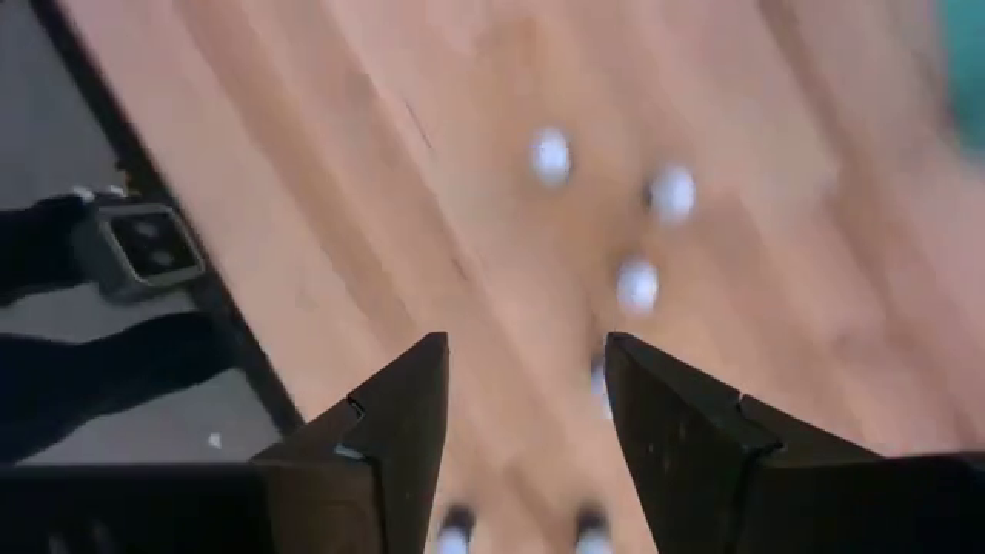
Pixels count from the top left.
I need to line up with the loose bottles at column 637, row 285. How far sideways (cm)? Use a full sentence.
The arm's lateral step to align the jaws with the loose bottles at column 637, row 285 is 5 cm right.
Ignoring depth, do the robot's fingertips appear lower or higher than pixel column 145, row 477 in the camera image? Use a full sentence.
The robot's fingertips are higher in the camera image.
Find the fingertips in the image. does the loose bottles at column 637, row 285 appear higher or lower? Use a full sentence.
The loose bottles at column 637, row 285 is higher in the image.
